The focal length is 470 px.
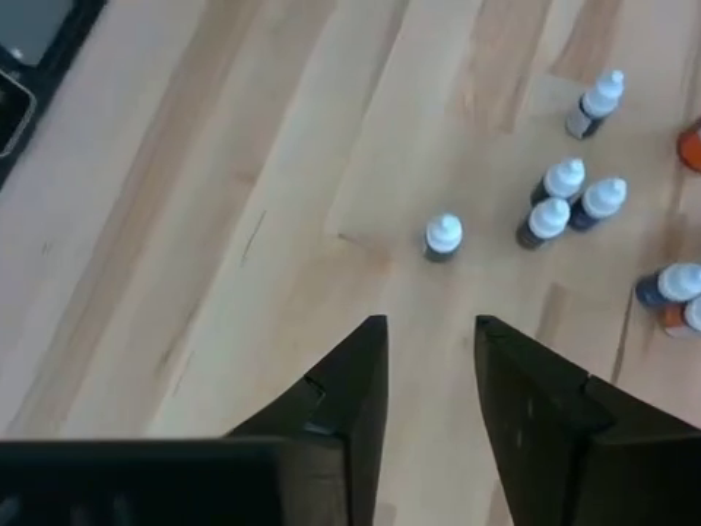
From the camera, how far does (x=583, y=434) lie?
0.190 feet

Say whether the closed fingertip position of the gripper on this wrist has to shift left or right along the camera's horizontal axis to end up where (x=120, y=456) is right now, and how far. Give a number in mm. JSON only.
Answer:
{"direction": "left", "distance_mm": 37}

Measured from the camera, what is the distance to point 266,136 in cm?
28.9

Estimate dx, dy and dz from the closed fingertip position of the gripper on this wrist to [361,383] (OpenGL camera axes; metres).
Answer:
(-0.019, 0.000, 0.035)

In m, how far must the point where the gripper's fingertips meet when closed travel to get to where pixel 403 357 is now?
0.148

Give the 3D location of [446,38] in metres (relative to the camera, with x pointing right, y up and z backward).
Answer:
(0.061, 0.142, -0.296)

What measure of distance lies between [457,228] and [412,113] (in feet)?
0.321

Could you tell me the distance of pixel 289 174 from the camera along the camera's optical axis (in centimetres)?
28.2

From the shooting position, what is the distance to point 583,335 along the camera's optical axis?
24.6 centimetres

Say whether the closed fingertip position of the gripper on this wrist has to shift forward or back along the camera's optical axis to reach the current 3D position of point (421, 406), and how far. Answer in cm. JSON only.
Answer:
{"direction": "forward", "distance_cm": 13.8}

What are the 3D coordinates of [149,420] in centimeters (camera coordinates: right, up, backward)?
(-10.3, -8.1, -25.6)

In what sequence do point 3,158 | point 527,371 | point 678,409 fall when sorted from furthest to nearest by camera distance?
point 3,158, point 678,409, point 527,371

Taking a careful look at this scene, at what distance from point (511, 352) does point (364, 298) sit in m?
0.180

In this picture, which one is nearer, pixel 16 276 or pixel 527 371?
pixel 527 371

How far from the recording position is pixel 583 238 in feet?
0.847

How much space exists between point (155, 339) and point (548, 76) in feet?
0.908

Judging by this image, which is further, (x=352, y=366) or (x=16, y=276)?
(x=16, y=276)

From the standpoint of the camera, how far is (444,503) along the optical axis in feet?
0.767

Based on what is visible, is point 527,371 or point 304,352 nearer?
point 527,371

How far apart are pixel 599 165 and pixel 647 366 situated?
0.383 feet

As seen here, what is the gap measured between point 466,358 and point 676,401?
0.113 meters

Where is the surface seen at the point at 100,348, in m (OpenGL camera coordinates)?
(-0.134, -0.046, -0.267)

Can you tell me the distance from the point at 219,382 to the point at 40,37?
0.816 ft

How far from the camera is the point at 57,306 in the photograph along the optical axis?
0.275m

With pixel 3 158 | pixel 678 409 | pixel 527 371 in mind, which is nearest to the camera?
pixel 527 371

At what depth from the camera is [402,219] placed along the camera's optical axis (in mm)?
270

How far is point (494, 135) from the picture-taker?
0.278 meters
